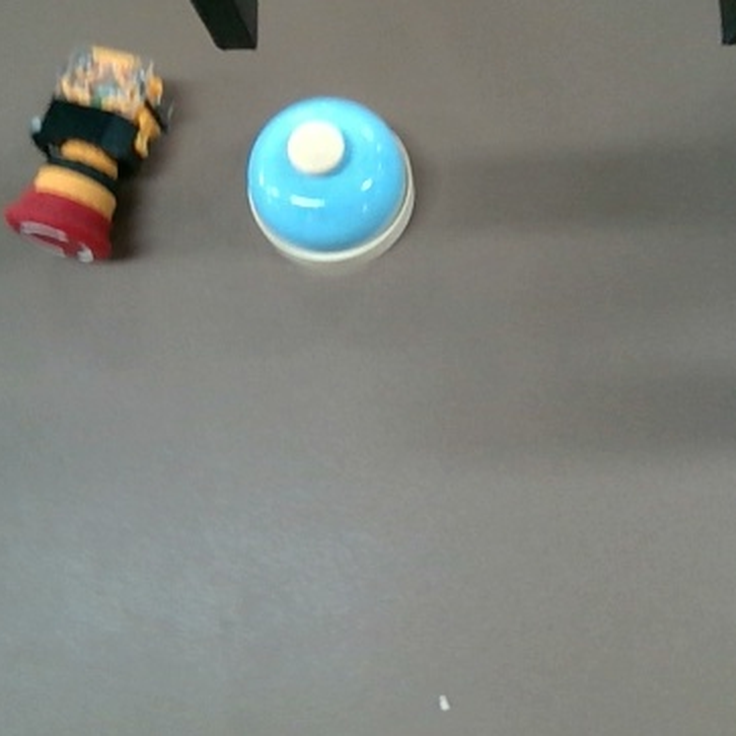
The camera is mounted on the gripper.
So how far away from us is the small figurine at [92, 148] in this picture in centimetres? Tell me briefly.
Close to 29.6 cm.
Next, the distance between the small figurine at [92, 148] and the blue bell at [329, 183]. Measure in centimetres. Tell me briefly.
Around 9.6 cm.
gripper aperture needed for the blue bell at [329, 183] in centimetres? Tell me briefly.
The blue bell at [329, 183]: about 6.2 cm.
